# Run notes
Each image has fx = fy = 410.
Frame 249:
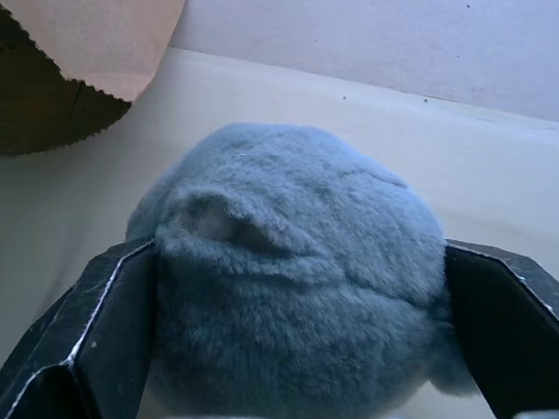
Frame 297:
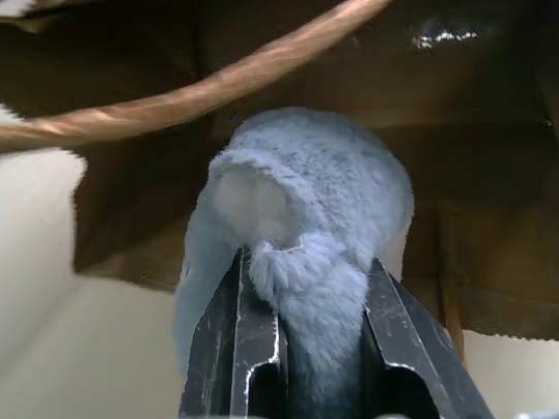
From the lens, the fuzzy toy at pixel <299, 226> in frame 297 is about 7.0 centimetres away.
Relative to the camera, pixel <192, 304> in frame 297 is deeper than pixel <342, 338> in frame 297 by 3.8 centimetres.
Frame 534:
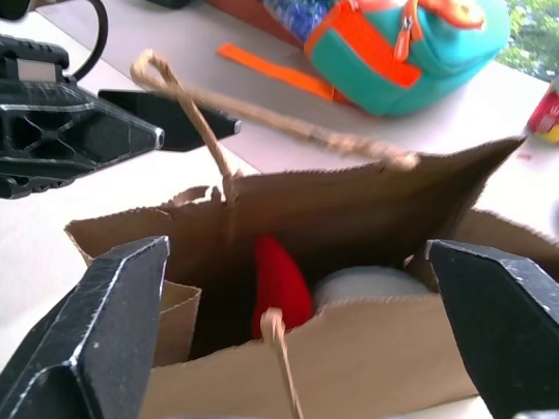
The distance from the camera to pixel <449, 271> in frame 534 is 9.6 centimetres.
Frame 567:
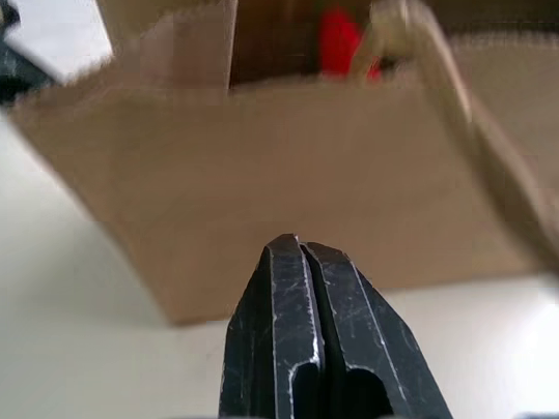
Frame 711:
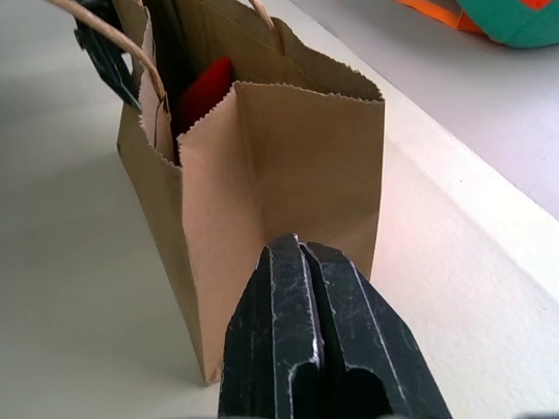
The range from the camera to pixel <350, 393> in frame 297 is 6.3 centimetres.
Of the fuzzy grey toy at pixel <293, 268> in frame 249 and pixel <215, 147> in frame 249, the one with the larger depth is pixel <215, 147> in frame 249.
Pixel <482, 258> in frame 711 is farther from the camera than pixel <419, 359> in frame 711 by 18.4 centimetres.
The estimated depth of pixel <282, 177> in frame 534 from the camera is 17.0 centimetres.
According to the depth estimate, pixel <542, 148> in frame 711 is 30.8 centimetres from the camera.
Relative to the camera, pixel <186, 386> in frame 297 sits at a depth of 5.7 centimetres.
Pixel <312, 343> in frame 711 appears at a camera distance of 6.0 centimetres.
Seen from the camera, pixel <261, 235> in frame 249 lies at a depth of 7.6 centimetres.
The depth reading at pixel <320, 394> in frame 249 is 7.3 centimetres.
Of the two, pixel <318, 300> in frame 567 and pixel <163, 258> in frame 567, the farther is pixel <163, 258> in frame 567.
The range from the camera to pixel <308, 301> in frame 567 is 6.6 centimetres.
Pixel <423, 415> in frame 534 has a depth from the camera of 24.0 centimetres.
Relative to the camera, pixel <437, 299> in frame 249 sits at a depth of 8.4 centimetres.
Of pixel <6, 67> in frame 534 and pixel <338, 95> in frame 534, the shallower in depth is pixel <6, 67> in frame 534.
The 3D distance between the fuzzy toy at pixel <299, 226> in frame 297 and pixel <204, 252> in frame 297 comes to 3.1 centimetres.
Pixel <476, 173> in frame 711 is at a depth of 29.0 centimetres.
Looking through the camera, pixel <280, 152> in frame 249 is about 8.9 centimetres away.
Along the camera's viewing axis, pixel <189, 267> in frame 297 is 9.9 centimetres out.
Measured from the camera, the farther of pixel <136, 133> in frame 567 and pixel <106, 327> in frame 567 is pixel <106, 327> in frame 567.
